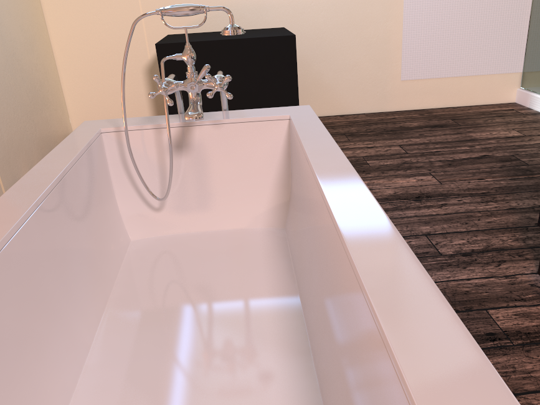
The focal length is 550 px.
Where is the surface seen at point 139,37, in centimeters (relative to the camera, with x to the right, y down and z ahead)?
(-105, -133, 451)

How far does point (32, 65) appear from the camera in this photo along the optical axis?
4.00 m

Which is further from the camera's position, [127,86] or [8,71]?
[127,86]

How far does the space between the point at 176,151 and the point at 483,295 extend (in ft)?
3.92

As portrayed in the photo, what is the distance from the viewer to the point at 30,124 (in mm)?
3828

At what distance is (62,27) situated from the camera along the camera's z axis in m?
4.44

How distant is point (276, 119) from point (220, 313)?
73 cm

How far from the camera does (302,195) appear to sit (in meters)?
1.58

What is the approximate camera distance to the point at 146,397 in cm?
114

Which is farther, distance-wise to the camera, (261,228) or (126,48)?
(261,228)

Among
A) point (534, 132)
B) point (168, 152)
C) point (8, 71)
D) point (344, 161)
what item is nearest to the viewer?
point (344, 161)

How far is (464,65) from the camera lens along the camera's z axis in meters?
4.75

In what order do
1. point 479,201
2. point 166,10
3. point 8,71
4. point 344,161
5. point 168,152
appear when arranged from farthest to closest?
point 8,71 → point 479,201 → point 168,152 → point 166,10 → point 344,161

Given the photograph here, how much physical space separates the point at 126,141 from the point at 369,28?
133 inches

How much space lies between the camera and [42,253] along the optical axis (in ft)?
3.91

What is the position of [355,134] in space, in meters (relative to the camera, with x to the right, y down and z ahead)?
(0.65, -0.51, 4.18)

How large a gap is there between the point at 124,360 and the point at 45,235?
333 mm

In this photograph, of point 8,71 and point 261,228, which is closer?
point 261,228

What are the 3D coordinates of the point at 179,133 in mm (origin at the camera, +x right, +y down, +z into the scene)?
(-303, -231, 1857)

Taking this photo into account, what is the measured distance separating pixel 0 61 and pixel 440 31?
3.35 meters

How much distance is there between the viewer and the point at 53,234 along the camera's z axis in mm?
1271

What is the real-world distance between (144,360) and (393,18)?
404cm

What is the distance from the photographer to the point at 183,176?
1.88 m
